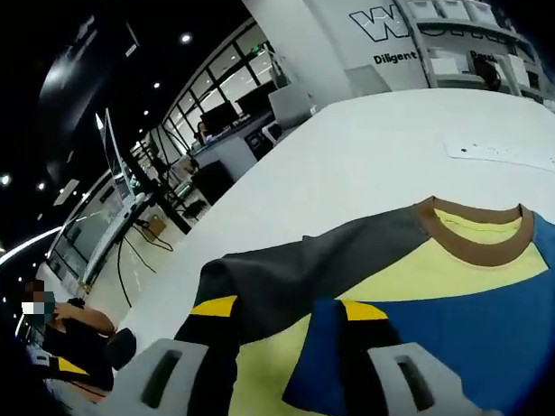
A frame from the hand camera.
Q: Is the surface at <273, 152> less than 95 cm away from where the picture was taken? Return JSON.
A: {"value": true}
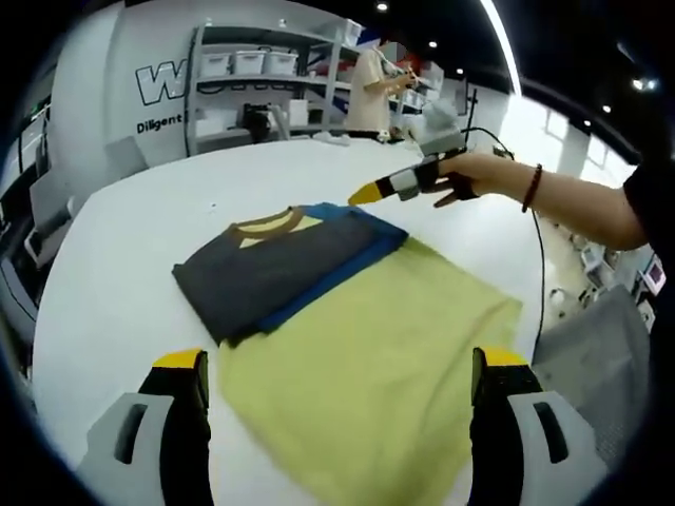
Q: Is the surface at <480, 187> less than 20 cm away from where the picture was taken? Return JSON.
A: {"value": false}
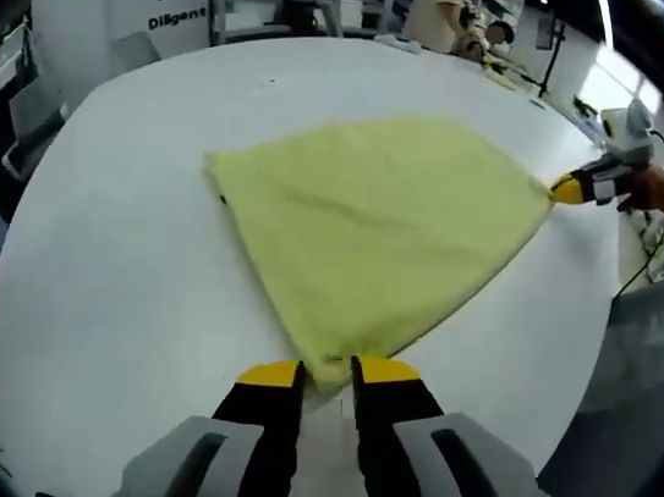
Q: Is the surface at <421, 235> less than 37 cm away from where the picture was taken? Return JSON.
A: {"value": true}
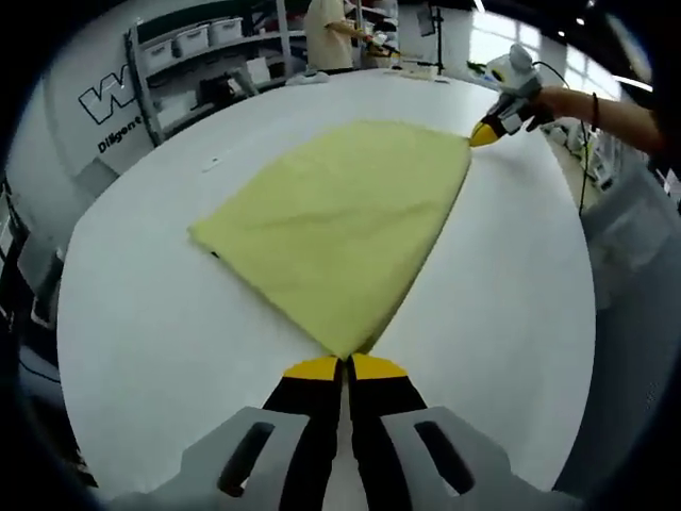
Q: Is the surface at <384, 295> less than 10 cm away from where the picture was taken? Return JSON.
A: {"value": false}
